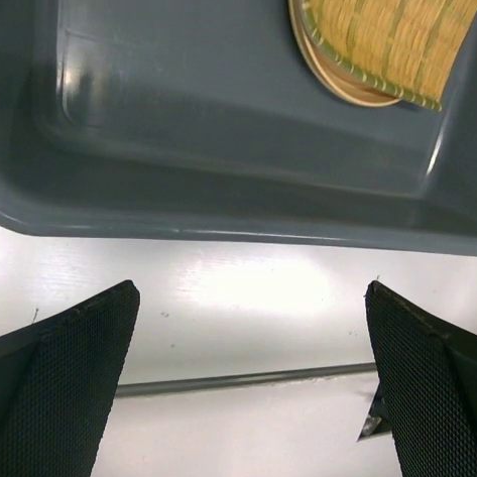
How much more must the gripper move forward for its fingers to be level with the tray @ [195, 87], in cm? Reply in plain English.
Approximately 24.5 centimeters.
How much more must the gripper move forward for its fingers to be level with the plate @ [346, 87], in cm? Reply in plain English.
Roughly 26.9 centimeters ahead of the tips.
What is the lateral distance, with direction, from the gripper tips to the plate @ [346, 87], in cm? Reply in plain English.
8.0 centimeters right, approximately.
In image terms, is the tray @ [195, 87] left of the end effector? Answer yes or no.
Yes.
